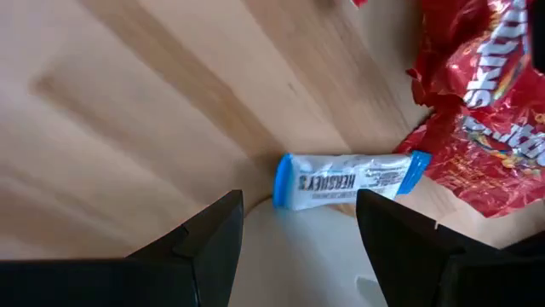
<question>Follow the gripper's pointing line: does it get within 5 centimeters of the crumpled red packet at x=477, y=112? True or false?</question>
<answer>false</answer>
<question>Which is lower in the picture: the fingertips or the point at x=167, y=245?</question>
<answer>the point at x=167, y=245</answer>
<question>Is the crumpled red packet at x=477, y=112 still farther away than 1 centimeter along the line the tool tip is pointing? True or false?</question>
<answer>true</answer>
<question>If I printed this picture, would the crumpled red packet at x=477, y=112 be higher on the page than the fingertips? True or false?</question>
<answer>true</answer>
